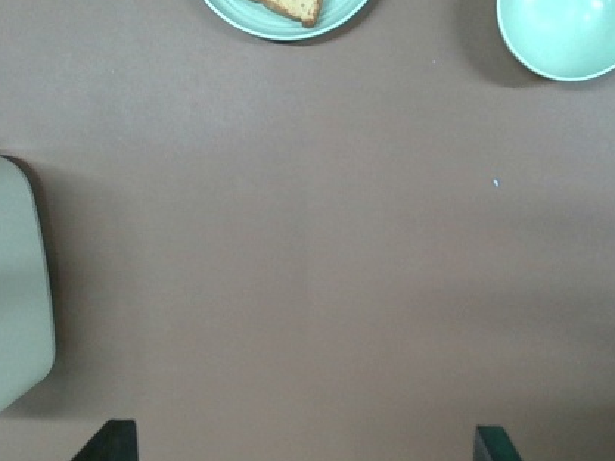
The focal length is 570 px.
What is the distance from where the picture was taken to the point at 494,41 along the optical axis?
1.777 feet

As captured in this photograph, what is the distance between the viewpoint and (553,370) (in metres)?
0.585

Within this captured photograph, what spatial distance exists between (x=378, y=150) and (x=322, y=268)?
0.133 metres

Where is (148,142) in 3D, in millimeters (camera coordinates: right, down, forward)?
(-160, -89, 589)

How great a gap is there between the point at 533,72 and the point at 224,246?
1.156 ft

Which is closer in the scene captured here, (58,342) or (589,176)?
(589,176)

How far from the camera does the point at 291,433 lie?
2.050 ft

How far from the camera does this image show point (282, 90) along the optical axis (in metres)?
0.568

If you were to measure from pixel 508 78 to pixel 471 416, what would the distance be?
353mm

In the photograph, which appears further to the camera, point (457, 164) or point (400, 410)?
point (400, 410)

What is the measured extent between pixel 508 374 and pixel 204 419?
0.333 meters

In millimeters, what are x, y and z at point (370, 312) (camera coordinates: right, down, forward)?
(67, 86, 595)

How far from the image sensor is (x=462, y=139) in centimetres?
55.8

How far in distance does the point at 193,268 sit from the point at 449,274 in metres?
0.265

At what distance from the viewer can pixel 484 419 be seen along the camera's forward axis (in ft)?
1.971

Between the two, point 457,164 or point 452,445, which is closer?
point 457,164

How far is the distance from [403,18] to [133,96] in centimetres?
27.7

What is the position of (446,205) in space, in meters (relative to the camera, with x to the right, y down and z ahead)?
(0.140, -0.025, 0.570)

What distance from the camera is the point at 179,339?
0.620 metres

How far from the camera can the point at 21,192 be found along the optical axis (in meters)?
0.578

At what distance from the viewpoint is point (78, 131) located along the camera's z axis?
59.4cm
